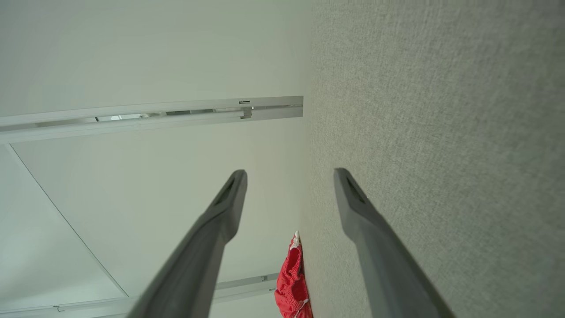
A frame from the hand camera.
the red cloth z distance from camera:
534 mm
